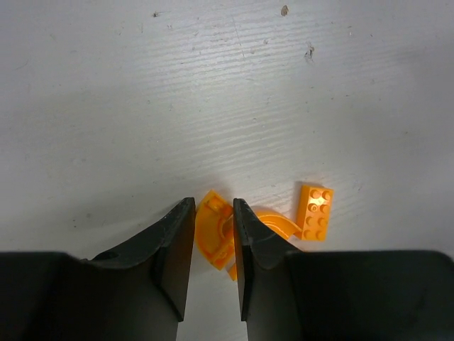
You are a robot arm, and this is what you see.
To reach the orange curved brick @ <215, 233>, does the flat orange brick @ <314, 212> need to go left or right, judging by the image? left
Is the flat orange brick @ <314, 212> slimmer than 0.8 centimeters? no
